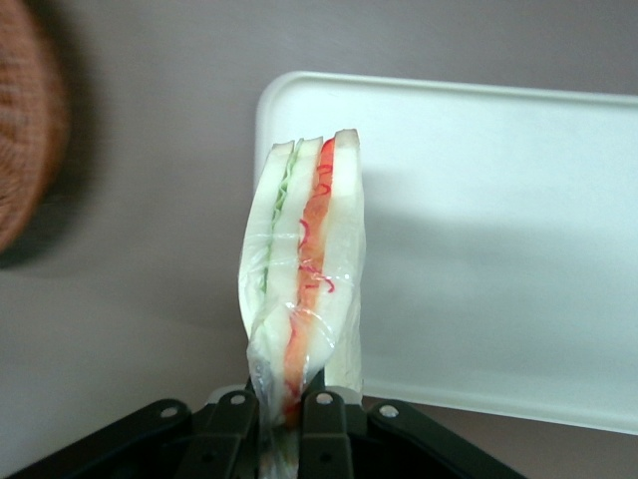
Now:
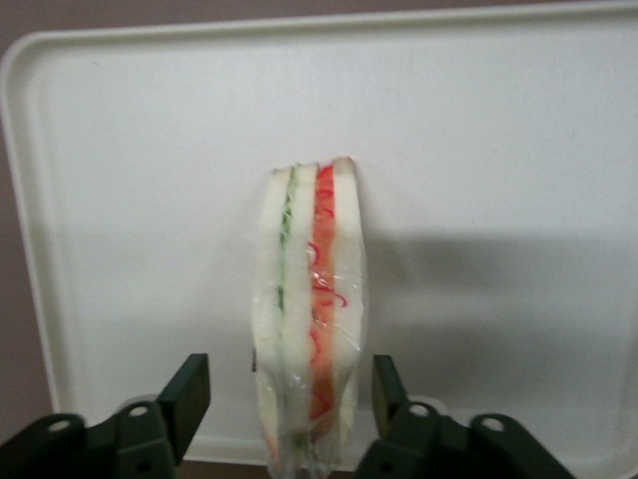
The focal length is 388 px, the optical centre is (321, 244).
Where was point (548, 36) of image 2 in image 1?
out of view
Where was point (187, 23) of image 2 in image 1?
[416, 77]
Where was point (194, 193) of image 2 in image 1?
[395, 201]
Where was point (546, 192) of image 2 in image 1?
out of view
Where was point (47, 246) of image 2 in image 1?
hidden
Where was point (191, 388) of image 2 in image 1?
on the gripper
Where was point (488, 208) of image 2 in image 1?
[613, 238]
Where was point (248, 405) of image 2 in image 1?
[400, 359]
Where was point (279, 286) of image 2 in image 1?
moved
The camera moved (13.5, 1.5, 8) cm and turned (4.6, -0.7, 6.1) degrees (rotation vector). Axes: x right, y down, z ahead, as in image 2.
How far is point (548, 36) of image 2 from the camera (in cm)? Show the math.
Match in image 1: out of view, so can't triangulate
Depth ≈ 19.4 cm
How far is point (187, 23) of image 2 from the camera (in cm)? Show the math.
Match in image 1: (416, 77)
Lens distortion: small
With the camera's turn undone = (416, 77) rotated by (-4.6, 0.7, -6.1) degrees = (402, 103)
Shift in x = 402 − 187 = 215 px
Pixels from centre = 402 − 321 = 81 px
Depth = (focal length × move right − pixels from centre × move ahead) / shift = (388 × 13.5 − 81 × 8) / 215 = (5238 − 648) / 215 = 4590 / 215 = 21.3 cm
